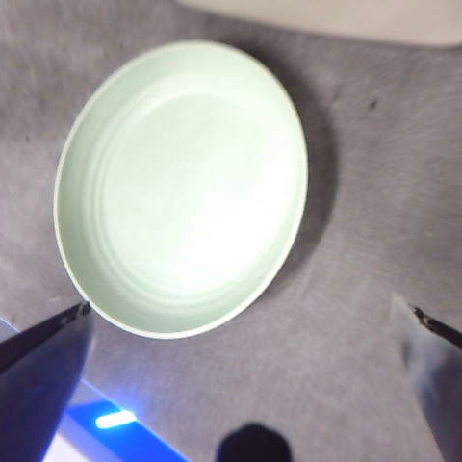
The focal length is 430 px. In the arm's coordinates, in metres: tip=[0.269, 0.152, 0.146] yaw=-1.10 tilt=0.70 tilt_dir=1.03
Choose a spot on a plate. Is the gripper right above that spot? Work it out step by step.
Plate: at (181, 188)
Going straight down, the gripper lands at: (339, 317)
Gap right in the image ≈ -0.107 m
Gap up in the image ≈ 0.089 m
Image right, in the arm's axes = (cos(yaw), sin(yaw)) = (cos(-1.10), sin(-1.10)) = (0.454, -0.891)
Image up, in the arm's axes = (-sin(yaw), cos(yaw)) = (0.891, 0.454)
Move = gap right * image right + gap up * image up = -0.107 * (0.454, -0.891) + 0.089 * (0.891, 0.454) = (0.031, 0.136) m
Goal = tip + move = (0.269, 0.152) + (0.031, 0.136) = (0.300, 0.288) m
Length of the move = sqrt(0.031^2 + 0.136^2) = 0.139 m
Lined up (within 0.02 m)? 0.139 >= 0.02, so no
